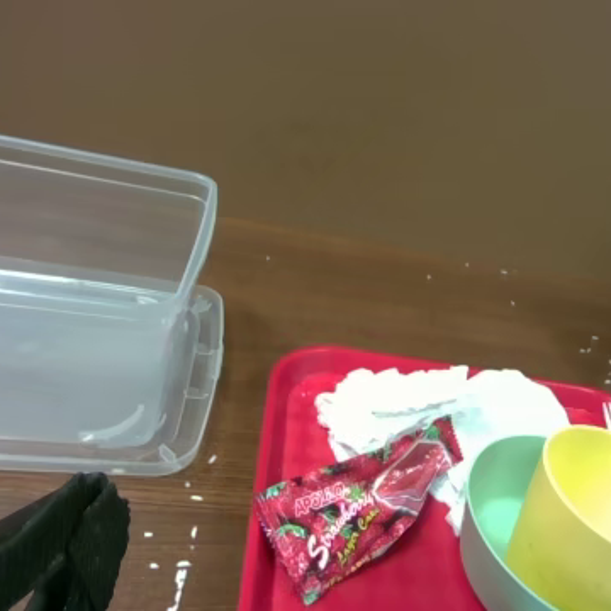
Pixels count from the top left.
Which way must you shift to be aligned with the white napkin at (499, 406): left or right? right
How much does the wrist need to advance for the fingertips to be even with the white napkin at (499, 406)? ~234 mm
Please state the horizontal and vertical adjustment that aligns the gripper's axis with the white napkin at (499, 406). right 74 mm and down 151 mm
